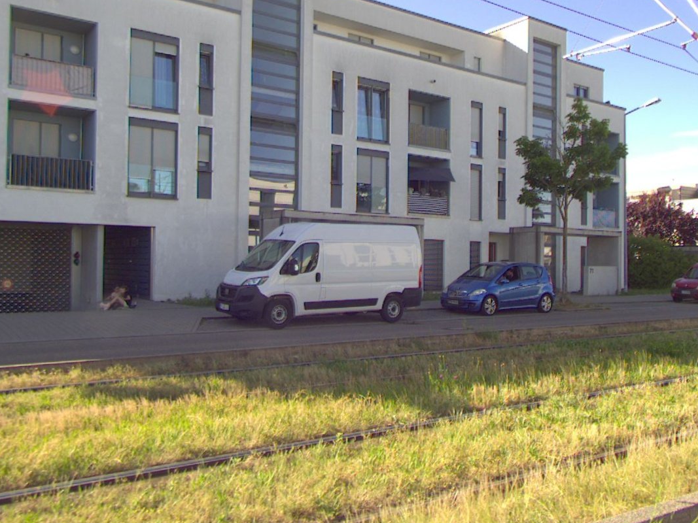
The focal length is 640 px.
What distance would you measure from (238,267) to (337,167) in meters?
11.3

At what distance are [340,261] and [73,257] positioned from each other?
1082cm

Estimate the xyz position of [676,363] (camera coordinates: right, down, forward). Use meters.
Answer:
(4.64, 1.39, 9.38)

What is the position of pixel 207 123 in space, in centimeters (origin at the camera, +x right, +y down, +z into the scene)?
(-492, -461, 2214)

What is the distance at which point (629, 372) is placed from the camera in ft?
28.0

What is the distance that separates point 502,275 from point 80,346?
44.0 feet

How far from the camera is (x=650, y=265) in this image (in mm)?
38143

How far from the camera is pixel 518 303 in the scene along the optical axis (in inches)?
853

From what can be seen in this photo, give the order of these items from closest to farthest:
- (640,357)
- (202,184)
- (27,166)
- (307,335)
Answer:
(640,357)
(307,335)
(27,166)
(202,184)

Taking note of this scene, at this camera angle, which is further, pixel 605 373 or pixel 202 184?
pixel 202 184

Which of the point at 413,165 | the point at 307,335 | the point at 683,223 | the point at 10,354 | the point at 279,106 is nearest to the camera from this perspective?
the point at 10,354

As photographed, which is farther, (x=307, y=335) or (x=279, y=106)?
(x=279, y=106)

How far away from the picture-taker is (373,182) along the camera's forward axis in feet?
87.8

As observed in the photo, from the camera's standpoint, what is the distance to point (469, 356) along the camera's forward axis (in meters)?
9.81

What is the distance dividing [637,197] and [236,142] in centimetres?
3765

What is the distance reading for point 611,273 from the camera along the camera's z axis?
30.9 m

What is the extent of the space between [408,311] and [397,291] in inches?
35.0

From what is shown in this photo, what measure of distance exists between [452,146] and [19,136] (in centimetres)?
1776

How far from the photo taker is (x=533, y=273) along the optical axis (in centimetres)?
2080

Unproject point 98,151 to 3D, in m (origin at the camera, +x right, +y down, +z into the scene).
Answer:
(-7.92, -3.34, 19.99)

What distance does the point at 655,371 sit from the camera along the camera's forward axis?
8.87 m

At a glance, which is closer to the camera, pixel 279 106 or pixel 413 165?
pixel 279 106

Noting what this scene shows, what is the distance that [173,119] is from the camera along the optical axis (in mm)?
21400
